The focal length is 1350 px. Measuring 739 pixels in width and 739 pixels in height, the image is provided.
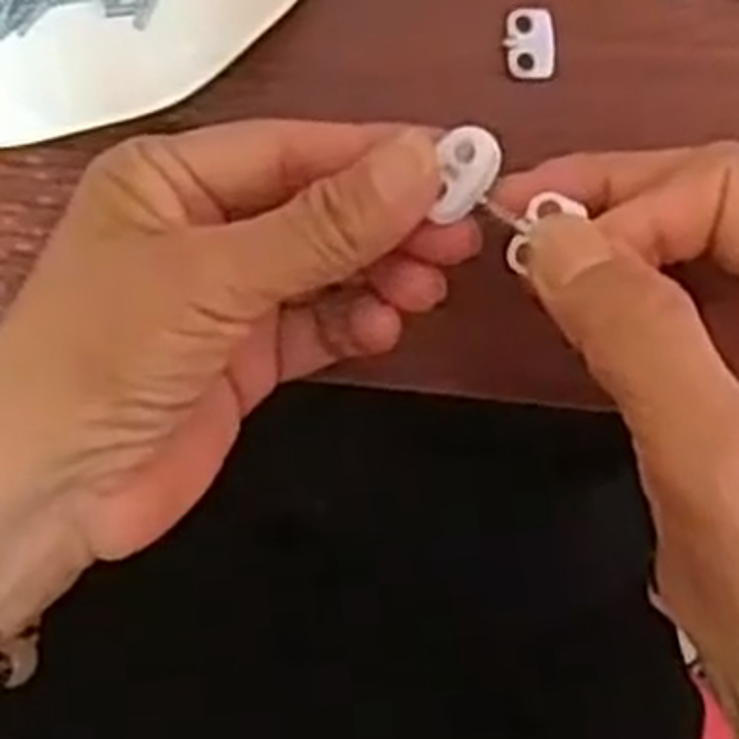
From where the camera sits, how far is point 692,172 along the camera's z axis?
0.287m

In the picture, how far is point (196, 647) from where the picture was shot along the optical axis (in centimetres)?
40.7

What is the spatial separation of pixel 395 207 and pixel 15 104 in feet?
0.349

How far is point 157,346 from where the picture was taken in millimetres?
272

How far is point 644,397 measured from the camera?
264mm

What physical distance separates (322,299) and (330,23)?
0.078 meters

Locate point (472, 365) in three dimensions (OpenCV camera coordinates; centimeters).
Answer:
(2.7, -0.2, 36.5)

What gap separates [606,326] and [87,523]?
11.7 centimetres

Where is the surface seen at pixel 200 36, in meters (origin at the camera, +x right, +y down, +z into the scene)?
(-0.043, -0.084, 0.333)

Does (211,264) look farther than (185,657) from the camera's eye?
No

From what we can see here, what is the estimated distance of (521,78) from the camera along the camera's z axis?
0.357 metres

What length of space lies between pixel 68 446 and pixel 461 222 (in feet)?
0.322

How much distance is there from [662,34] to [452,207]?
0.106m

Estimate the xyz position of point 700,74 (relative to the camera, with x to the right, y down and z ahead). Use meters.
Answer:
(0.088, -0.080, 0.365)

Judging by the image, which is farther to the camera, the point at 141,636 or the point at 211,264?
the point at 141,636

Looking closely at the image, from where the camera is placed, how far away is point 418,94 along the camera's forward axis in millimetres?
357

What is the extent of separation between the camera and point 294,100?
354mm

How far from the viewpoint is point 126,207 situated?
0.979 ft

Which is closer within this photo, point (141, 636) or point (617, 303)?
point (617, 303)

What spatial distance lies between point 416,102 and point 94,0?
0.090 metres

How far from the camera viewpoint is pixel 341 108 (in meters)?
0.356
